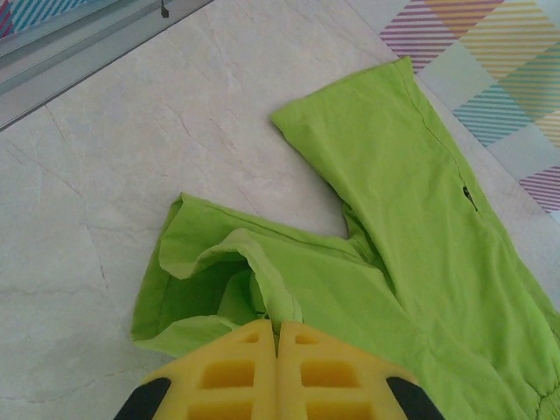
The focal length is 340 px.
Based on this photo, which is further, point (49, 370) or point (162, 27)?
point (162, 27)

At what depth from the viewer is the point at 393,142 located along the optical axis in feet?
1.461

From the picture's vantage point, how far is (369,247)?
0.352 metres

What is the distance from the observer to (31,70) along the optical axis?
0.936 ft

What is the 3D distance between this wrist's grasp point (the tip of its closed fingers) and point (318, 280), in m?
0.216

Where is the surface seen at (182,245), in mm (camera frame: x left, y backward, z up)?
(71, -265, -26)

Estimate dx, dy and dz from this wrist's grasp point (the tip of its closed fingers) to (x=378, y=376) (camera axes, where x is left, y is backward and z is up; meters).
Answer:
(-0.018, 0.030, 0.005)

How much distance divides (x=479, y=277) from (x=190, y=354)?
457 mm

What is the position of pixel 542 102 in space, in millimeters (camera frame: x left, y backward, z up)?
(-391, -496, 158)

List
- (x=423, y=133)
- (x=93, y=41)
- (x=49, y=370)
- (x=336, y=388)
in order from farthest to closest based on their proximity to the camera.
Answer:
(x=423, y=133), (x=93, y=41), (x=49, y=370), (x=336, y=388)

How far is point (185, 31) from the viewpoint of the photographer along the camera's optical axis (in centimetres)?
35.9

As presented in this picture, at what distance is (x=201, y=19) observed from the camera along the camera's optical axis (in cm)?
37.6

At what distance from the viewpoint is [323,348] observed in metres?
0.074

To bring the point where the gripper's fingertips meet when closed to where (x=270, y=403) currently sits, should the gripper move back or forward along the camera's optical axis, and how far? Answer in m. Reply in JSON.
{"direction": "back", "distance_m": 0.036}

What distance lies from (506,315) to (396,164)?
0.735 ft

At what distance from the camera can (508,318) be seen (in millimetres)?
407

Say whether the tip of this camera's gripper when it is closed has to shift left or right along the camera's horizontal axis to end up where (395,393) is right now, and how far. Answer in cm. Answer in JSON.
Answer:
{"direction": "right", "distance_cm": 2.0}

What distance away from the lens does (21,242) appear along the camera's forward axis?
0.757 ft

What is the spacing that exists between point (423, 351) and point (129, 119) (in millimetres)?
354

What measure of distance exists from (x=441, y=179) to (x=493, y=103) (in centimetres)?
18.4

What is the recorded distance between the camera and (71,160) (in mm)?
264

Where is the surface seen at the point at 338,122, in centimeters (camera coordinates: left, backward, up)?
(-7.6, -41.1, 10.7)

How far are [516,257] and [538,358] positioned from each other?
0.133 meters

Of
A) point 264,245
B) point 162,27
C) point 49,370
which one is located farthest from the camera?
point 162,27

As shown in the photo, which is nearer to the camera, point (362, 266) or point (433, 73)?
point (362, 266)

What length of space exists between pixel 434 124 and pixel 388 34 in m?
0.161

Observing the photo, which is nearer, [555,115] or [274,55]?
[274,55]
